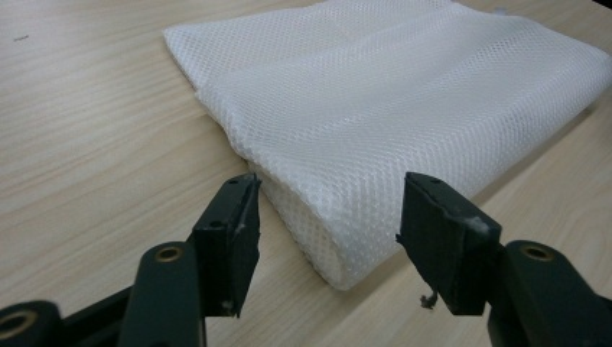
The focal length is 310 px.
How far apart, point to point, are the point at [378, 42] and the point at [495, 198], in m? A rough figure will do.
0.16 m
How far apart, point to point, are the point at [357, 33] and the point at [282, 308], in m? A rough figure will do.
0.23 m
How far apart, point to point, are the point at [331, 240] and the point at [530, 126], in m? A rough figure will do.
0.16 m
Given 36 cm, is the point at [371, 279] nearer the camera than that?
yep
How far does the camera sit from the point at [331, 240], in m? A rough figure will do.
0.13 m
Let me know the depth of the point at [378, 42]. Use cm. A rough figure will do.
27 cm
